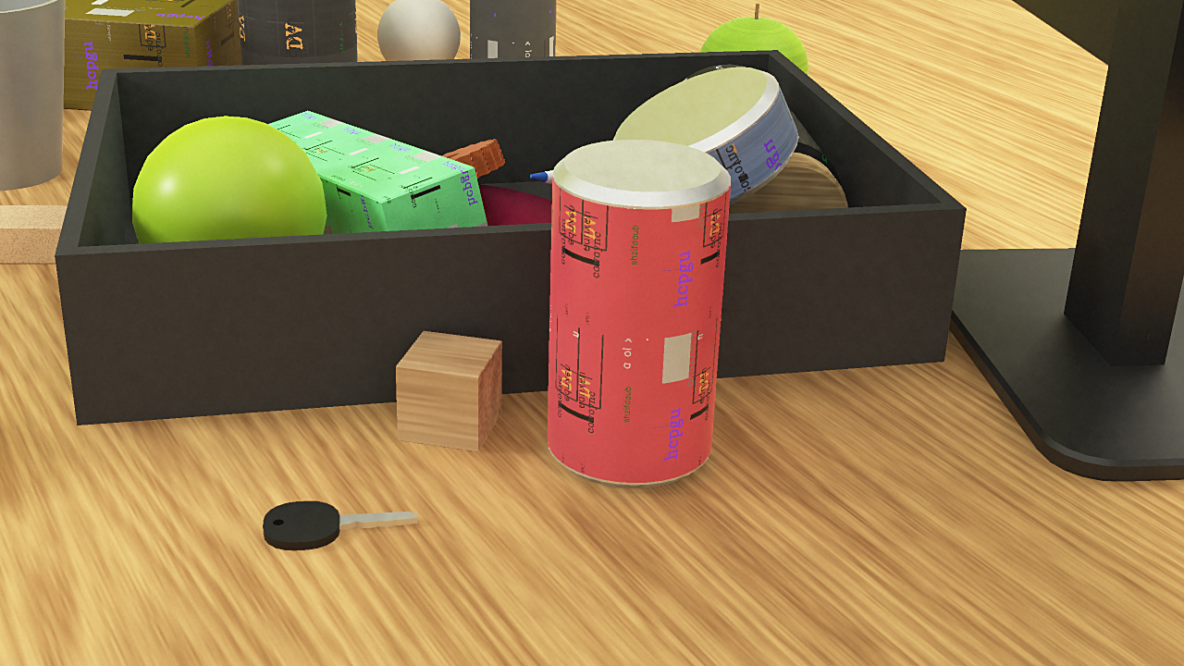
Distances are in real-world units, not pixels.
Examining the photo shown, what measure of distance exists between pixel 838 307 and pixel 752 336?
40mm

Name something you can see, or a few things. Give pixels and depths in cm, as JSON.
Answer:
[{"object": "ball", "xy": [418, 30], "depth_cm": 104.7}, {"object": "can", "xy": [635, 310], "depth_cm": 55.5}]

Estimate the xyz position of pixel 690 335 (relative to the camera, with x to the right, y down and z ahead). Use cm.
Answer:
(3.6, 0.1, 56.6)

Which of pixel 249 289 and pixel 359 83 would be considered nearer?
pixel 249 289

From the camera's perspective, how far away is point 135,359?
61.6 cm

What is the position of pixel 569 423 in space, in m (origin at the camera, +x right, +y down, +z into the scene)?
(-0.009, 0.035, 0.587)

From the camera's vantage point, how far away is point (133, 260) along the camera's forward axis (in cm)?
59.8

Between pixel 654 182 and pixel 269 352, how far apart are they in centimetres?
18.4

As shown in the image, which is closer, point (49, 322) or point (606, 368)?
point (606, 368)

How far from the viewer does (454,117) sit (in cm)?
86.4

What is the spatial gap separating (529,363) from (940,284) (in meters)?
0.187

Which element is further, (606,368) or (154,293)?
(154,293)

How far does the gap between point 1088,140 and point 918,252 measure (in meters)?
0.388

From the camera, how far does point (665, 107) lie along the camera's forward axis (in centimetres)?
73.0

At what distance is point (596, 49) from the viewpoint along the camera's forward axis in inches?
45.98

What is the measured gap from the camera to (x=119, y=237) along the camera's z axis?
77.3cm

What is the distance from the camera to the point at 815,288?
2.195ft

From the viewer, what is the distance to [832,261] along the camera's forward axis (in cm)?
66.5
